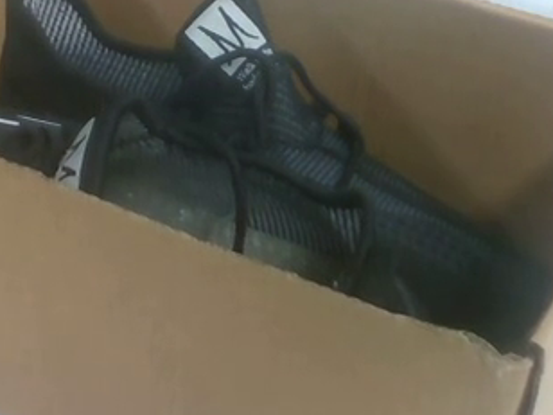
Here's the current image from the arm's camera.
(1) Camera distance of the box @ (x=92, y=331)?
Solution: 35cm
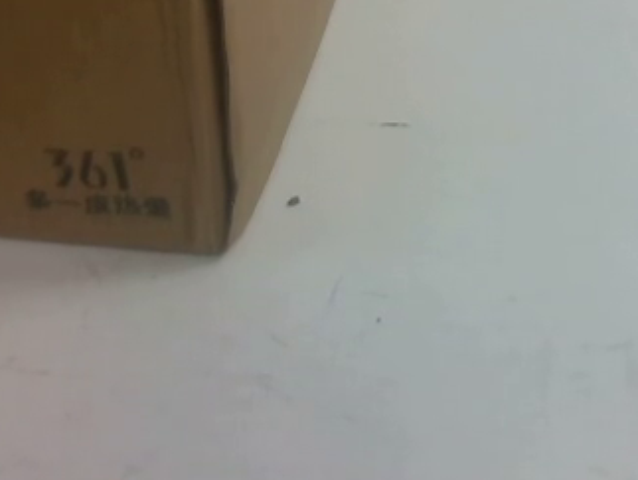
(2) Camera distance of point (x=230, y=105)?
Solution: 29cm
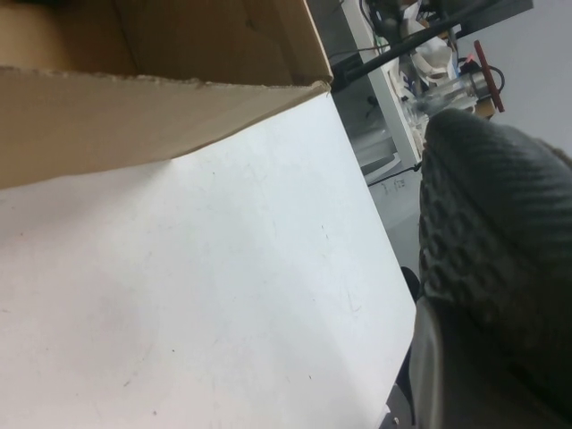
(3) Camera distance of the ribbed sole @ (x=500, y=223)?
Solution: 9cm
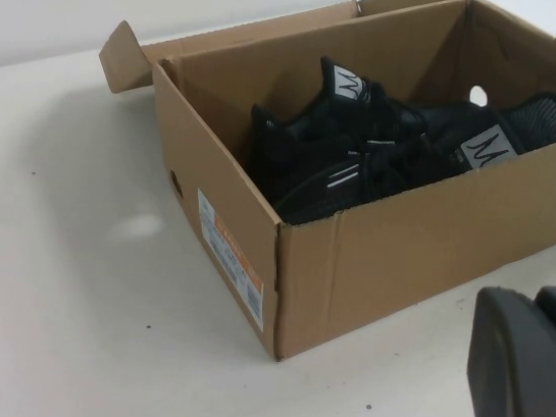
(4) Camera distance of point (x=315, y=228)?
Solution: 34cm
